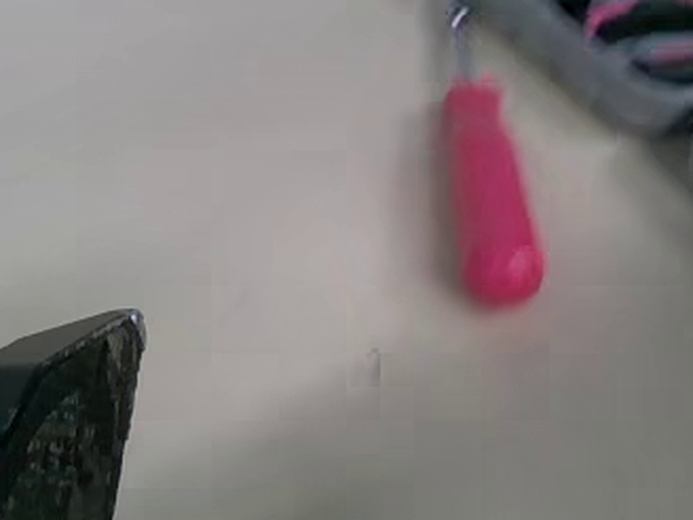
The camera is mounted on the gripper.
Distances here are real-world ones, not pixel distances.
Q1. Distance between the spot at pixel (110,504) and the spot at pixel (49,516) please
Tell me briefly.
A1. It comes to 1.8 centimeters.

Q2. I'm trying to figure out if the spot at pixel (427,288) or the spot at pixel (49,516) is closer to the camera. Which? Tell me briefly.
A2. The spot at pixel (49,516) sits closer.

Q3. How long would a straight line from the spot at pixel (55,415) to the spot at pixel (630,62) be? Tell me briefly.
A3. It's about 27.4 centimeters.

Q4. What is the distance between the camera and the spot at pixel (630,62)? Tell me briefly.
A4. Depth: 30.0 centimeters.

Q5. Would the spot at pixel (110,504) be farther from the viewpoint than the spot at pixel (525,258)?
A5. no

Q6. Give me the range from the camera to the spot at pixel (55,415). Tell me briefly.
A6. The spot at pixel (55,415) sits about 7.4 centimeters away.

